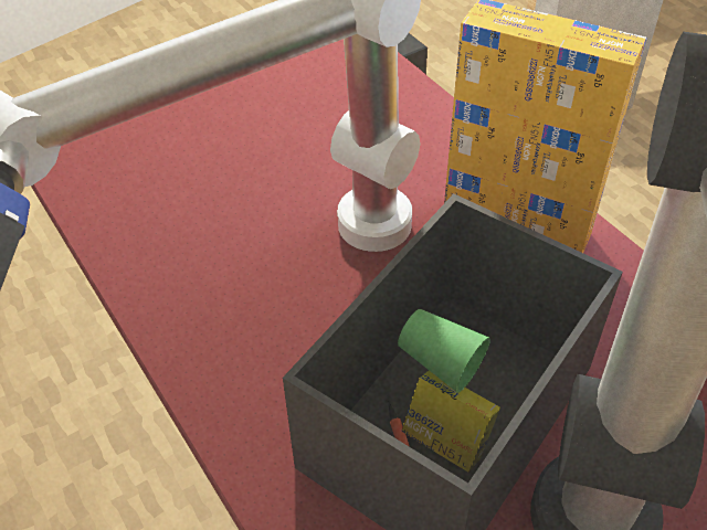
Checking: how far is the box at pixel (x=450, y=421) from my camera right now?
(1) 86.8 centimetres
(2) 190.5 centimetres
(1)
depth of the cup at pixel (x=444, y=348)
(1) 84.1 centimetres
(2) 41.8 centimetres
(1)
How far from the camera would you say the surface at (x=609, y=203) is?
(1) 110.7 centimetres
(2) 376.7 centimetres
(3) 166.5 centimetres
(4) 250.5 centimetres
(4)
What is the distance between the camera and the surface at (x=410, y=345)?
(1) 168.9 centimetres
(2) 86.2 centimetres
(2)
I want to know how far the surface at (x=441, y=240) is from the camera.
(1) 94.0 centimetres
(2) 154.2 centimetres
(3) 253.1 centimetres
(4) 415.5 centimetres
(1)
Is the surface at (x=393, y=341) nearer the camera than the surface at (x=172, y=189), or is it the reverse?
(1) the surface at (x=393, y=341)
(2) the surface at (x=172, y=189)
(1)
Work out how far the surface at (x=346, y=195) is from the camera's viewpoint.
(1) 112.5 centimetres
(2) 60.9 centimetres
(1)
